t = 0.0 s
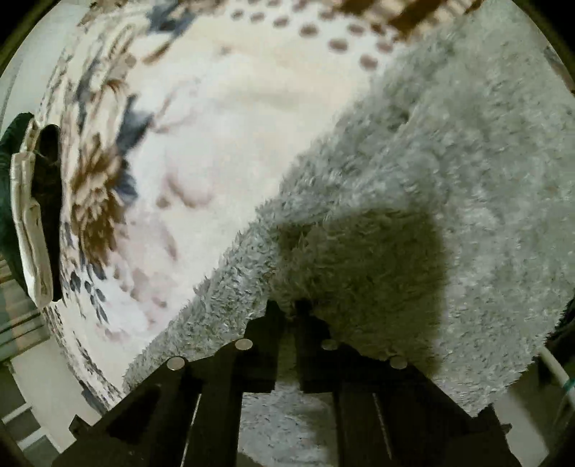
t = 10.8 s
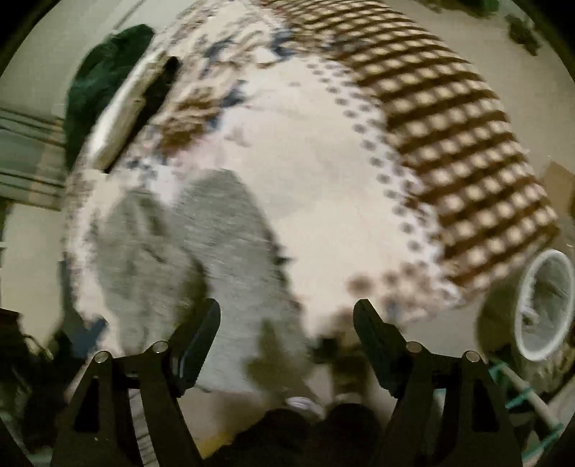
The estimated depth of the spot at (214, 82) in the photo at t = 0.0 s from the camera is 0.114 m.
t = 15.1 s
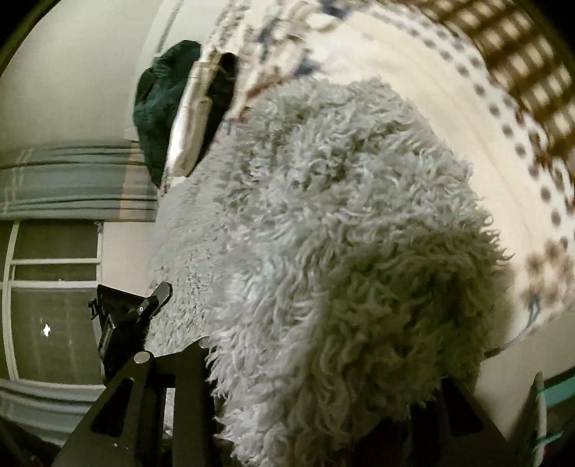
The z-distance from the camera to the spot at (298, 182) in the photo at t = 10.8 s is 0.234 m.
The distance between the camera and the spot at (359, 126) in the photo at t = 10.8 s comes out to 0.212 m.
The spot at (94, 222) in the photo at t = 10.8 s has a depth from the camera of 0.485 m.
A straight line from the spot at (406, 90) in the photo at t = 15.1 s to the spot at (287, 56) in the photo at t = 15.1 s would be 0.235 m long.
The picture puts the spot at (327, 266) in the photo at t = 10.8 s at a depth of 0.219 m.
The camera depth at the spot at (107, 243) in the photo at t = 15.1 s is 1.590 m.
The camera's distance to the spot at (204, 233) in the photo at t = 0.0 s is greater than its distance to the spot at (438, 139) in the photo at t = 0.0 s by 0.050 m.
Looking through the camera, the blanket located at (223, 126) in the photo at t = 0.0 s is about 0.119 m away.
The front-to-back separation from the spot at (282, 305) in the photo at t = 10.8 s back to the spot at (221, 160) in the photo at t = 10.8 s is 0.041 m.
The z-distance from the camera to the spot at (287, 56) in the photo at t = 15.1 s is 0.278 m.
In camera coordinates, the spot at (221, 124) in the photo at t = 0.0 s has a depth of 0.119 m.
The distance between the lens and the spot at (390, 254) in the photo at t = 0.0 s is 0.105 m.
